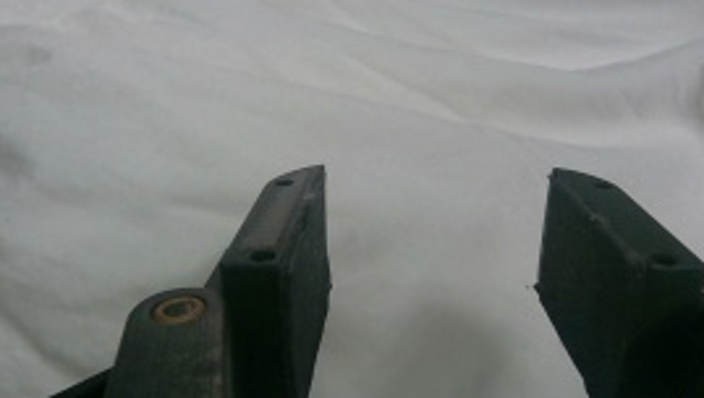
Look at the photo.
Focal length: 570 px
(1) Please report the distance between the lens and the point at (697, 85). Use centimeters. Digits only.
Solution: 26
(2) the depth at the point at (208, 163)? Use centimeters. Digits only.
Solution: 22
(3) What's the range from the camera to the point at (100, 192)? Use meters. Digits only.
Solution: 0.21
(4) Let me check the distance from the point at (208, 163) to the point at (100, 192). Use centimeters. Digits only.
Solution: 4
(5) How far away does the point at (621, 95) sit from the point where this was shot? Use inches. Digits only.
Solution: 10
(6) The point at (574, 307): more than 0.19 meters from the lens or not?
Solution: No
